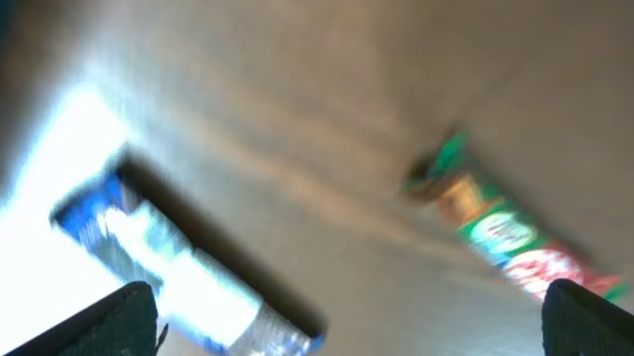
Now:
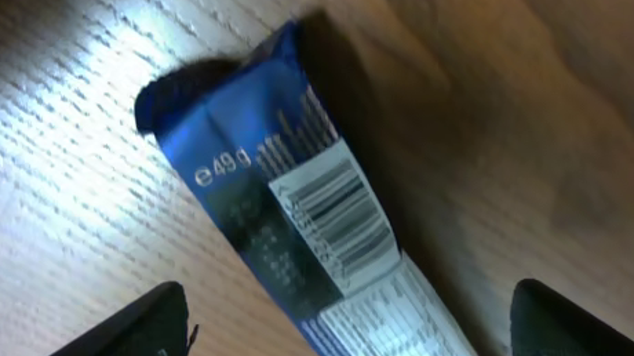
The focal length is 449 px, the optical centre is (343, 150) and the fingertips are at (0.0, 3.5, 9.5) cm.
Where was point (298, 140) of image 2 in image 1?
[124, 206]
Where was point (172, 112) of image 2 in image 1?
[64, 209]
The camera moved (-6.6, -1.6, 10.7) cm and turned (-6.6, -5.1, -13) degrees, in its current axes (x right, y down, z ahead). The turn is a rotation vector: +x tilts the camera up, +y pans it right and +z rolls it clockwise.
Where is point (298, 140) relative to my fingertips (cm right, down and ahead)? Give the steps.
In image 1: (124, 206)
Lens distortion: small
Corrected for the turn = (124, 206) rotated by (6.6, 5.1, 13) degrees = (171, 109)
Shift in x = 171 - 298 = -127 px
Pixels from centre = 171 - 343 = -172 px
Depth = (focal length * move right - pixels from centre * move ahead) / shift = (449 * (-6.6) - (-172) * 10.7) / (-127) = (-2963.4 - (-1840.4)) / (-127) = -1123 / (-127) = 8.8 cm
Right of the camera = (x - centre x) * depth / focal length = (298 - 343) * 8.8 / 449 = -0.9 cm
Down from the camera = (y - centre y) * depth / focal length = (140 - 150) * 8.8 / 449 = -0.2 cm
From the fingertips = (right, down, depth) - fingertips = (-0.9, -0.2, 8.8) - (0.0, 3.5, 9.5) = (-0.9, -3.7, -0.7) cm
Between the fingers? no
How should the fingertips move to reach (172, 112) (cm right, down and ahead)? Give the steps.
In image 1: (64, 209)
Lens distortion: too large to triangulate
Depth by eye ≈ 8.6 cm
Right of the camera = (x - centre x) * depth / focal length = (172 - 343) * 8.6 / 449 = -3.3 cm
Down from the camera = (y - centre y) * depth / focal length = (112 - 150) * 8.6 / 449 = -0.7 cm
From the fingertips = (right, down, depth) - fingertips = (-3.3, -0.7, 8.6) - (0.0, 3.5, 9.5) = (-3.3, -4.2, -0.9) cm
Between the fingers? no
